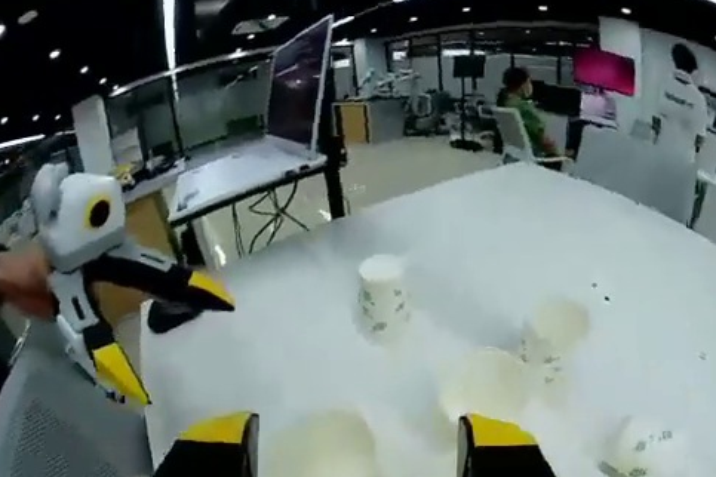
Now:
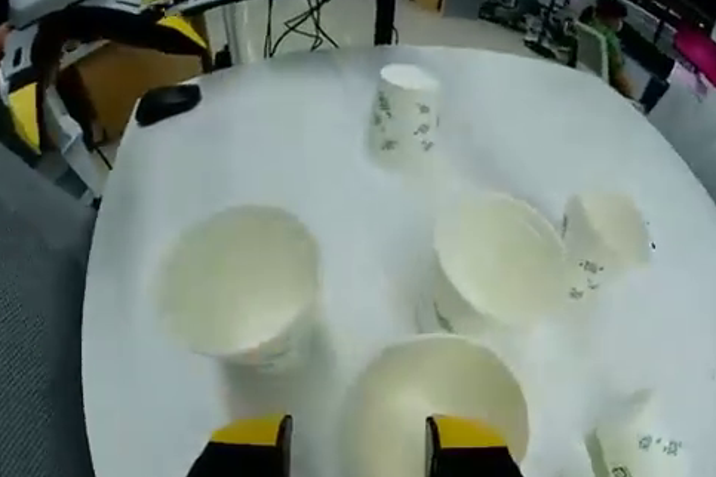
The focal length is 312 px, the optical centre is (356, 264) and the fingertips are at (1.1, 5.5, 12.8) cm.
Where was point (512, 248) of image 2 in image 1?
[491, 380]
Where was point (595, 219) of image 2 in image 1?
[541, 331]
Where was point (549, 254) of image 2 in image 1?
[516, 373]
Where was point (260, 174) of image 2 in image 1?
[285, 372]
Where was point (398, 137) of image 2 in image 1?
[384, 318]
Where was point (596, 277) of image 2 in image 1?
[559, 363]
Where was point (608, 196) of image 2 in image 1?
[550, 302]
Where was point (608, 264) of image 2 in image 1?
[561, 353]
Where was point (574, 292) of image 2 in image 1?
[547, 379]
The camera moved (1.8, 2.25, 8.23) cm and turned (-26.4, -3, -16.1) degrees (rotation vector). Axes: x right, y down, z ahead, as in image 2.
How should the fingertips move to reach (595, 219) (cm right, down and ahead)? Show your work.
In image 1: (541, 331)
Lens distortion: too large to triangulate
Estimated depth: about 15.5 cm
Right of the camera: about 15.2 cm
Down from the camera: about -2.9 cm
From the fingertips = (right, down, depth) - fingertips = (15.2, -2.9, 15.5) - (1.1, 5.5, 12.8) = (14.1, -8.4, 2.7) cm
Would the fingertips close on that exact spot? no
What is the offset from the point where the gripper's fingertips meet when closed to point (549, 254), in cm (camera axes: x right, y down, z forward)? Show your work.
In image 1: (516, 373)
Lens distortion: too large to triangulate
Estimated depth: about 13.5 cm
Right of the camera: about 9.7 cm
Down from the camera: about -0.5 cm
From the fingertips = (right, down, depth) - fingertips = (9.7, -0.5, 13.5) - (1.1, 5.5, 12.8) = (8.6, -6.0, 0.7) cm
Would the fingertips close on that exact spot? no
